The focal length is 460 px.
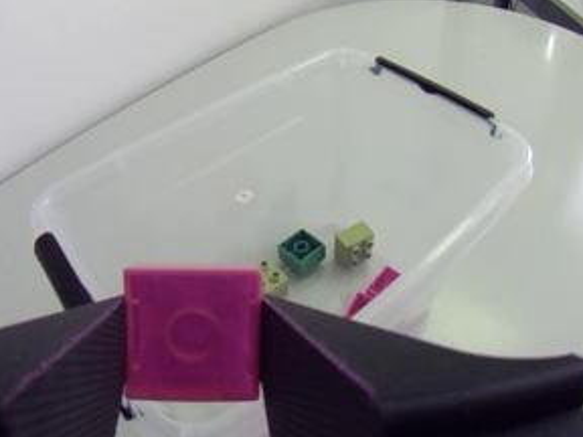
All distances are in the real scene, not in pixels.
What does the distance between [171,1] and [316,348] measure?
2.173 feet

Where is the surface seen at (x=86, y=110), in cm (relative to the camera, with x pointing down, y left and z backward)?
(-15.3, 28.6, -58.5)

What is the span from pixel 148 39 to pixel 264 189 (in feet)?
1.26

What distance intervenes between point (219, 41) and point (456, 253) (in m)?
0.62

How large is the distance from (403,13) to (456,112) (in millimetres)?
644

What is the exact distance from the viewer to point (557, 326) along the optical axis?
379mm

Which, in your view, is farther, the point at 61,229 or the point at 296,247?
the point at 296,247

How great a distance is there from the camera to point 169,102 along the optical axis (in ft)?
2.08

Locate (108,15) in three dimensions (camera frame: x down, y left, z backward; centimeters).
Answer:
(-27.6, 23.9, -53.9)

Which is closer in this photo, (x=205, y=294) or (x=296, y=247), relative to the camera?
(x=205, y=294)

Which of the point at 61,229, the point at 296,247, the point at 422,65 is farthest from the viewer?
the point at 422,65

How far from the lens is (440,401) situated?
0.04 m

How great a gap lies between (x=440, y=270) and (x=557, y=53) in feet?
2.54

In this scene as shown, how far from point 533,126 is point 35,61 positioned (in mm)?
683

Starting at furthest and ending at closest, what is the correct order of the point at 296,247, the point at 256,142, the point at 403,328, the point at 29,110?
the point at 29,110, the point at 296,247, the point at 403,328, the point at 256,142

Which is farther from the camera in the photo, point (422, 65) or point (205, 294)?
point (422, 65)

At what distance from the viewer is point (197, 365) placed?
0.10 meters

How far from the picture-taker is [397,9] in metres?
0.86

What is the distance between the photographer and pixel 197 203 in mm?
330

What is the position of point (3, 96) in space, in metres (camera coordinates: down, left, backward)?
(-0.151, 0.353, -0.472)

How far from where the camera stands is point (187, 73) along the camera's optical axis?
688 millimetres

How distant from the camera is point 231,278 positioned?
9.8 cm

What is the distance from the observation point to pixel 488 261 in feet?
1.43
